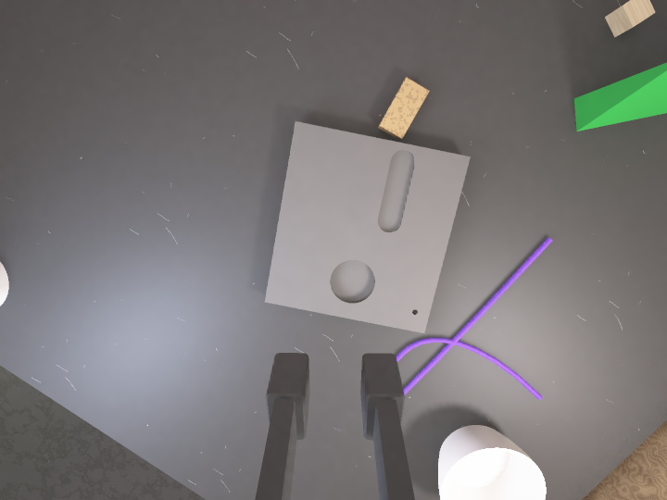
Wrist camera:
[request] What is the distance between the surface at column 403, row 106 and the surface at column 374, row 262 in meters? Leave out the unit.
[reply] 0.172
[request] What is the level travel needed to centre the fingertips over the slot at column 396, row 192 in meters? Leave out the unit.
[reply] 0.080
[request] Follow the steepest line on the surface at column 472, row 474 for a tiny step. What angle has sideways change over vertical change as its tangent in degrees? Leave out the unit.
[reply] 90
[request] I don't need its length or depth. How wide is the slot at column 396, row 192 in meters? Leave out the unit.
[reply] 0.027
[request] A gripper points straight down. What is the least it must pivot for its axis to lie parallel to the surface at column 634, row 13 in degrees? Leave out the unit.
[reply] 90
